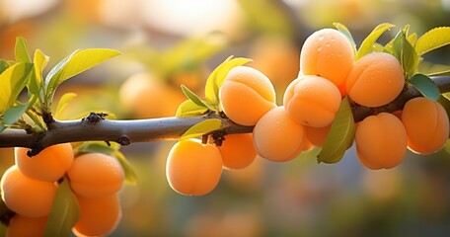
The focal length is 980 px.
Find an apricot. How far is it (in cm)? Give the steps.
Pixel: (149, 97)
Edges: (119, 90), (181, 103)
Size in pixels = √((181 − 119)² + (103 − 90)²) = 63 px
True size ≈ 4.6 cm
Distance = focal length × true size / size in pixels = 980 × 4.6 / 63 = 71.6 cm
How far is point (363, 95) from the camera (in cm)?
41.5
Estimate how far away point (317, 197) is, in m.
0.99
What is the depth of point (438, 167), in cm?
93.2
